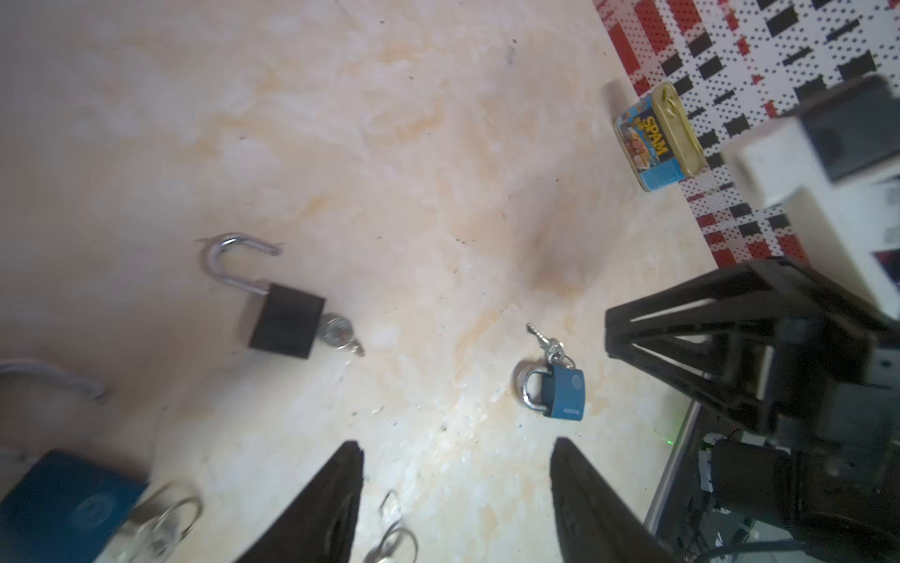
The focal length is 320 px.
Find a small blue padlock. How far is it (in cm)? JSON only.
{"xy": [560, 403], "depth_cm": 24.0}
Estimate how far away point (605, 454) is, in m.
0.275
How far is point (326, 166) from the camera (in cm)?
19.5
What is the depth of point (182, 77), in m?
0.166
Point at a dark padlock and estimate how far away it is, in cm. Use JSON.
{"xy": [292, 321], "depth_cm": 16.2}
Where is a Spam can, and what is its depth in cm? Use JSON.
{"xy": [654, 130], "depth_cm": 34.5}
